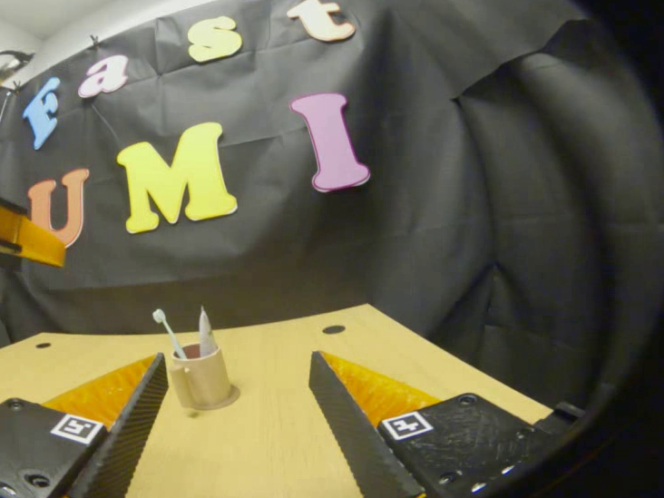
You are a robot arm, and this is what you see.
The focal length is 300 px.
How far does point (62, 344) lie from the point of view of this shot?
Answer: 55.9 cm.
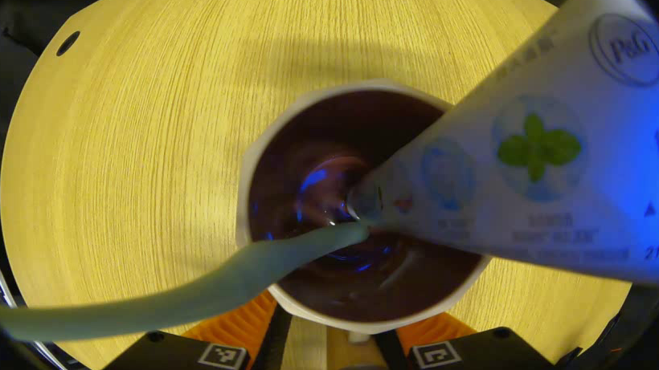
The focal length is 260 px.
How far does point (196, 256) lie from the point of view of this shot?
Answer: 19.7 cm.
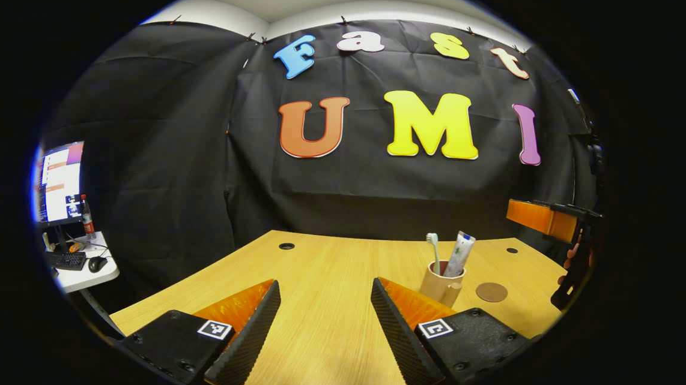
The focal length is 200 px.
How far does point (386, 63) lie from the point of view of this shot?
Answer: 61.6 cm.
